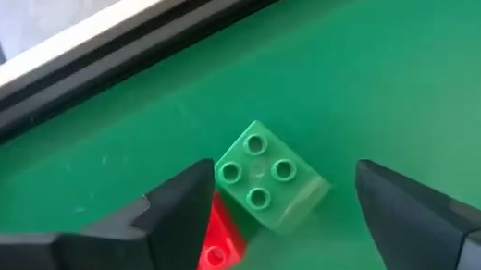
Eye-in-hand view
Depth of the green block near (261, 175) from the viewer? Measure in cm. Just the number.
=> 13.1
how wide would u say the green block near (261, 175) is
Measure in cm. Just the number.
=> 3.2
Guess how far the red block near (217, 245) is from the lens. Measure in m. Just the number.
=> 0.130
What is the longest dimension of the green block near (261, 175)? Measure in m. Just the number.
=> 0.046
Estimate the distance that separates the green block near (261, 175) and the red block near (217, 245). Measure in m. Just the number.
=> 0.036
